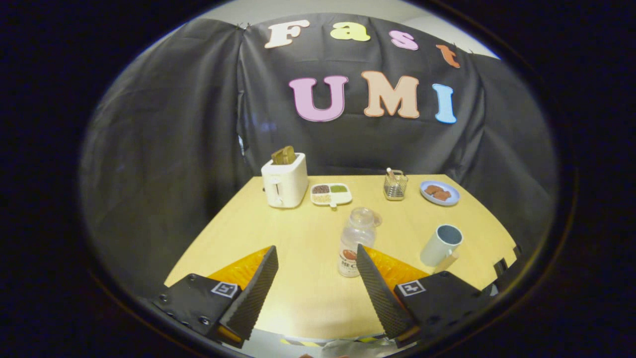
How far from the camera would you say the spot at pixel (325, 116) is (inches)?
31.2 inches
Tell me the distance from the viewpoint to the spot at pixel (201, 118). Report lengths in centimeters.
53.9 centimeters
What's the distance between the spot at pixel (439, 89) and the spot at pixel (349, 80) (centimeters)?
60.1 centimeters
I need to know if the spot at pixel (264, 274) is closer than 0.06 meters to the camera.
no
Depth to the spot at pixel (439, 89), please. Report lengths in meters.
0.632 meters
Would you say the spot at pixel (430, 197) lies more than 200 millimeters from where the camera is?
yes
